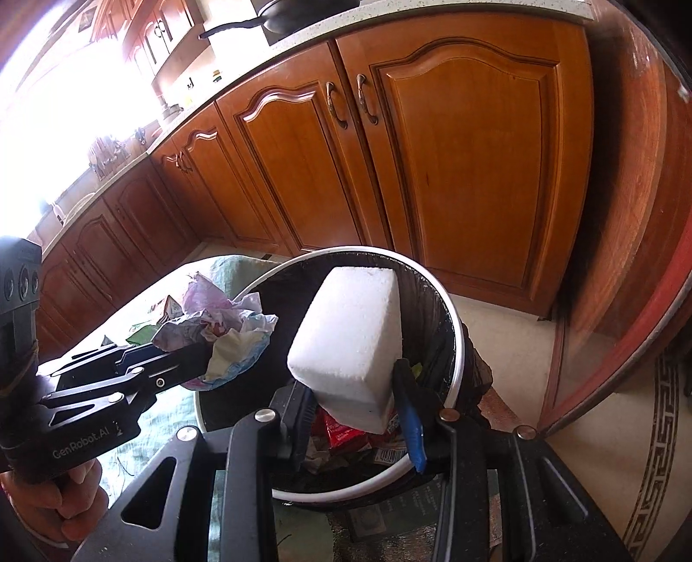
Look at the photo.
[request] the depth at point [532, 206]? I need it in centimetres. Round it. Tell me briefly.
[reply] Looks like 39 cm.
[request] Estimate how far from the lens point [536, 249] is. I need it in centimetres. Round it. Tell me briefly.
[reply] Around 45 cm.
[request] What's the depth to point [458, 113]? I need it in centimetres. Round it. Tell me briefly.
[reply] Close to 34 cm.
[request] Is point [151, 187] more than 200 cm from where the picture was taken?
[reply] No.
